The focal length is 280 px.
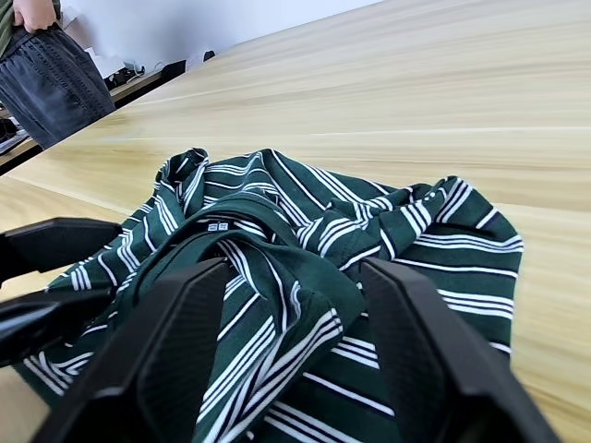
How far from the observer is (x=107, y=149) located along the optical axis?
0.51 metres

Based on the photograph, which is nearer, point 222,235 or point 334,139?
point 222,235

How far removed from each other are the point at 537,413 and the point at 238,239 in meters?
0.13

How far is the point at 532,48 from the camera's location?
0.25m

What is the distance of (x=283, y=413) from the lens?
4.31 inches

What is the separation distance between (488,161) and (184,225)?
0.631ft

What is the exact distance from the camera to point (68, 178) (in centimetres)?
45.5

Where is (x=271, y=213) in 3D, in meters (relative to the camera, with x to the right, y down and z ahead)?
(-0.014, -0.014, 0.163)

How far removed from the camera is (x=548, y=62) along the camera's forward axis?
23.0cm

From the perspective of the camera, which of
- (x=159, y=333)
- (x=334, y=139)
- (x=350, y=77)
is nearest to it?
(x=159, y=333)

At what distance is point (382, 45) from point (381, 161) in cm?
28.7

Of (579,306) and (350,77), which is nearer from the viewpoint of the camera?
(579,306)

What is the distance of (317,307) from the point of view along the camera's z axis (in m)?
0.12

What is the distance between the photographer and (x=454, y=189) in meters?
0.14

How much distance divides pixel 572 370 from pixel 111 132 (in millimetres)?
736

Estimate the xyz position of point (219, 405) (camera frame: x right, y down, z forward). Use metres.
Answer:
(-0.030, 0.066, 0.110)

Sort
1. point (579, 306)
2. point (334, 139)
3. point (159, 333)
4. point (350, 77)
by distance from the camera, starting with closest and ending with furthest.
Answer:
point (159, 333) → point (579, 306) → point (334, 139) → point (350, 77)

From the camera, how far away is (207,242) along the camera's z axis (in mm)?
151

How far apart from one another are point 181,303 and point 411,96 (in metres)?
0.28

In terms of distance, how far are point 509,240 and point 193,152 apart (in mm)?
237

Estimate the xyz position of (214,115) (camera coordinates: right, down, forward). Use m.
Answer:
(-0.125, -0.191, 0.438)

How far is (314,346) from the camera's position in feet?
0.37

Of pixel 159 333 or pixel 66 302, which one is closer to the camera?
pixel 159 333
